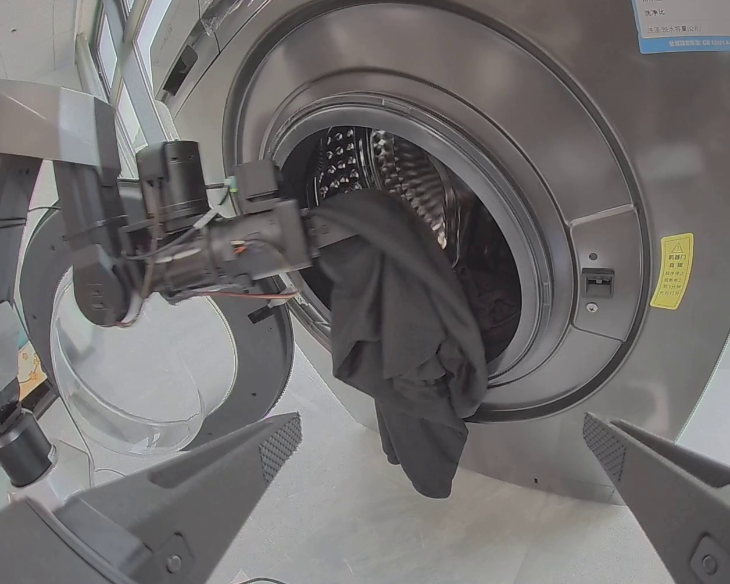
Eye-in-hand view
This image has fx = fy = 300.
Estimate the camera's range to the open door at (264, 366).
about 18.1 inches
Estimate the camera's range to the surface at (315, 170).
about 13.4 inches
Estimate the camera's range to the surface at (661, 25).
about 2.2 inches
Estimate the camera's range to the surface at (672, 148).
about 3.3 inches
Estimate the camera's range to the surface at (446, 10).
about 4.5 inches
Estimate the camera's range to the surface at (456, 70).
about 5.4 inches
